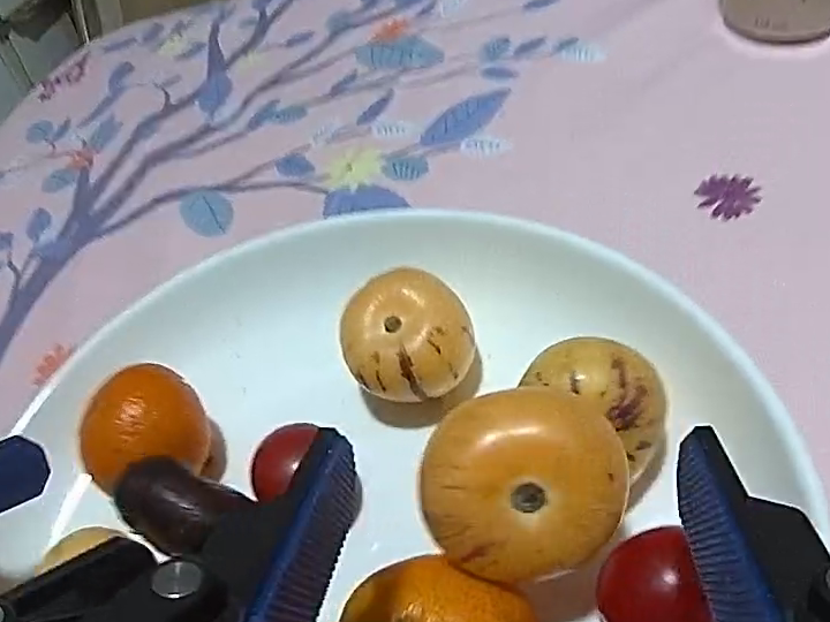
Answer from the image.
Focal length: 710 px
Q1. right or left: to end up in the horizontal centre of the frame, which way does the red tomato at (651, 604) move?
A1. left

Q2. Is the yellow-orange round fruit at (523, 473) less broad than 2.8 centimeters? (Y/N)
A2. N

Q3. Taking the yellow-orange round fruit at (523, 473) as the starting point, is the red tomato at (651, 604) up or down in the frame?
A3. down

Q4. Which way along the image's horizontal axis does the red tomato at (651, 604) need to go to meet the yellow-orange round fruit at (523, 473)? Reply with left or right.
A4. left

